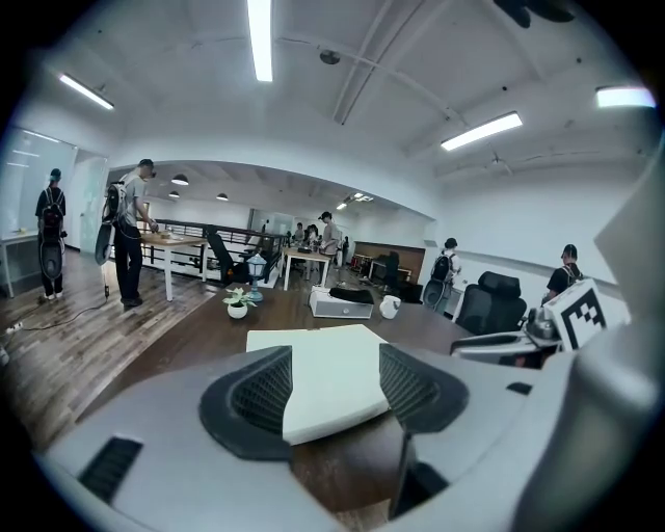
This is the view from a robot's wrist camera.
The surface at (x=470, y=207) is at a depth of 2.4 m.
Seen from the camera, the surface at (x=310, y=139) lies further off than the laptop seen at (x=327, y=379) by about 2.0 m.
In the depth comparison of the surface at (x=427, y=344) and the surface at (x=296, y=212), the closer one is the surface at (x=427, y=344).
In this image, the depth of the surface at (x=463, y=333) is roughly 0.6 m.
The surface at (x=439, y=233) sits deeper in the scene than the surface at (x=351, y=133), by 0.7 m.
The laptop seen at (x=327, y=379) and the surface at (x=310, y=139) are 3.3 m apart.
